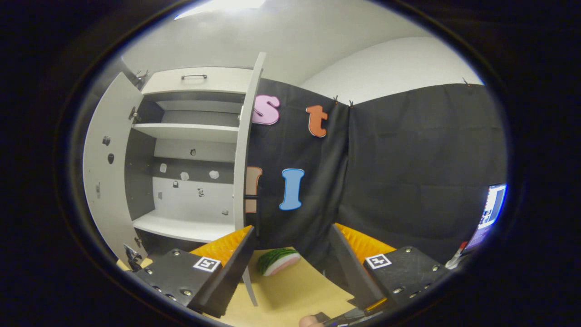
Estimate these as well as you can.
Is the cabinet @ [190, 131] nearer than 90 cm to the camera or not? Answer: Yep.
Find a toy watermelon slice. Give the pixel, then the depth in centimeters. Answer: [278, 260], 62.4 cm
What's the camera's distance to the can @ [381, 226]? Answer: Not in the image.
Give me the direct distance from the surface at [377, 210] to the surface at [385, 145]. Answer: 41.8 cm.
